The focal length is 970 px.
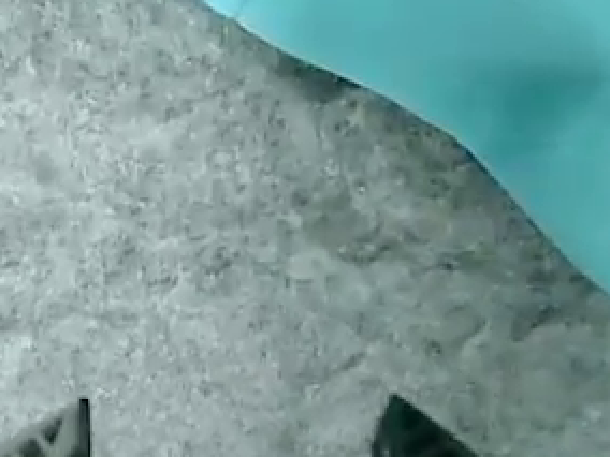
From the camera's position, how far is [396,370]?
200 mm

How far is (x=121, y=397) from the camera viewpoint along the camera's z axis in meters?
0.191

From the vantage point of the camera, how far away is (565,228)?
0.197 metres

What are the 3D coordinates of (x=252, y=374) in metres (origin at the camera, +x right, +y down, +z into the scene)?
(-0.010, 0.029, 0.194)

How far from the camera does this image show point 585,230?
0.198 m

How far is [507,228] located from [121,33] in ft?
0.268

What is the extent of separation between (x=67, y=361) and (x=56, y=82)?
0.055 meters

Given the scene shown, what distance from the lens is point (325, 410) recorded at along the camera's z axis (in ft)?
0.657

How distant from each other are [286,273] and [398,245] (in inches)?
0.85

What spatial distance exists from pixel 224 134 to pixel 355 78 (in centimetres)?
2.5

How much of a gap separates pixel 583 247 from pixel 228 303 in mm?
70

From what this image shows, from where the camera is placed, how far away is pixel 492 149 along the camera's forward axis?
188mm

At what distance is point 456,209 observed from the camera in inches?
7.45

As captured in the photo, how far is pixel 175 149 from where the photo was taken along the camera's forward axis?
0.574 feet

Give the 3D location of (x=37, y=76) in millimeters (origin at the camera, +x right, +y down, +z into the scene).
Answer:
(-46, -27, 166)

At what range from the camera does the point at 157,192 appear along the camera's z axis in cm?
17.7

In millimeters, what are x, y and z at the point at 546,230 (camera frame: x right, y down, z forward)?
(46, 1, 199)

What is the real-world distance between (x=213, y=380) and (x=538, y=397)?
0.068 m
